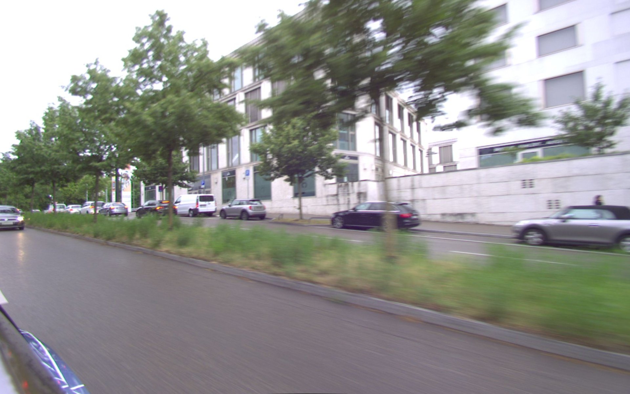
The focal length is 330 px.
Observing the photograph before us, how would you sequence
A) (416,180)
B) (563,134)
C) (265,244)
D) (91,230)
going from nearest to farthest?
(265,244)
(91,230)
(563,134)
(416,180)

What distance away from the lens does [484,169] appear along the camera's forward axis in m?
19.0

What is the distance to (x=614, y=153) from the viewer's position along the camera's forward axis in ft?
50.2

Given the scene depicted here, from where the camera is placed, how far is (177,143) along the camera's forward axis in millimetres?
11799

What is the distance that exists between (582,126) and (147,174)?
3434 centimetres

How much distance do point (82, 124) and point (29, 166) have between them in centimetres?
1014

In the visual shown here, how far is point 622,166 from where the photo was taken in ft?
49.6

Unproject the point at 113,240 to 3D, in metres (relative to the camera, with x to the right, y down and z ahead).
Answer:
(-6.84, 1.50, 11.38)

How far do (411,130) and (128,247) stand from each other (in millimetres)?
41000

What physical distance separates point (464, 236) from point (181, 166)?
86.3 ft

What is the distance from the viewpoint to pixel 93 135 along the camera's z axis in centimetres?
1678

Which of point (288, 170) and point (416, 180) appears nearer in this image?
point (288, 170)

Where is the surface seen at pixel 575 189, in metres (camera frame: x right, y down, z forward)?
(13.16, -0.28, 16.24)

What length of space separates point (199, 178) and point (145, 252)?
25.2m

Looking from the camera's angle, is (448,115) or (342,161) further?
(342,161)

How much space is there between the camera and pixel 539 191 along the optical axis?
1722cm

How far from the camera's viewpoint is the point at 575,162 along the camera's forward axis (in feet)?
53.4

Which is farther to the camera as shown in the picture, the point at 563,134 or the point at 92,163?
the point at 563,134

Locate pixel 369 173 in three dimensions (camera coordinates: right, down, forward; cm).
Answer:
(545, -196, 2990)

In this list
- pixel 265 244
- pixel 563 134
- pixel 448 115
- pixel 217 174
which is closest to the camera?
pixel 448 115

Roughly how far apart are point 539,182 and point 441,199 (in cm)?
517

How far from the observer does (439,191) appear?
814 inches

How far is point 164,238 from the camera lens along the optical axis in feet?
31.6
